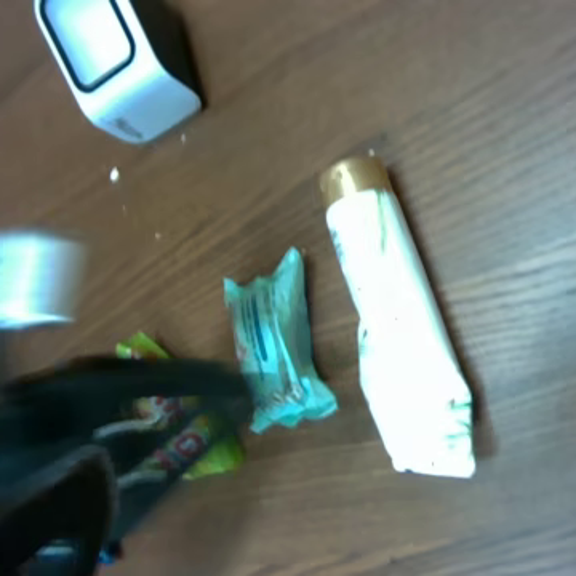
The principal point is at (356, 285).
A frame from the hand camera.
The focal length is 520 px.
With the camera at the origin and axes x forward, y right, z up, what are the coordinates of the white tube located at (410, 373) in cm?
(32.1, 3.3, -5.4)
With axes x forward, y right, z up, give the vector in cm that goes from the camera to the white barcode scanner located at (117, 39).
(40.1, -18.6, 19.2)
